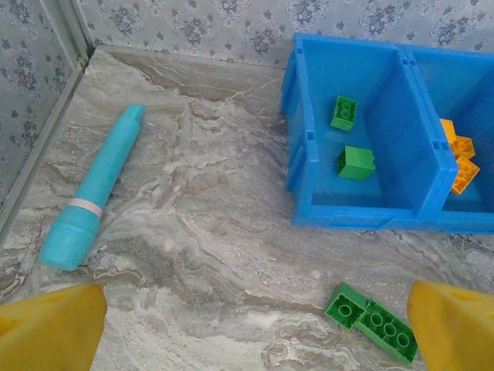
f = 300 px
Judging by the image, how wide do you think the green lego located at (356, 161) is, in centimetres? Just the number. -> 5.0
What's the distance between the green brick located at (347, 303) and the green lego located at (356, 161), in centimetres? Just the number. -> 18.0
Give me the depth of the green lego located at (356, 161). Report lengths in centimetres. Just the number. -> 40.3
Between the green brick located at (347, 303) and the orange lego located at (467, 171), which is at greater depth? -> orange lego
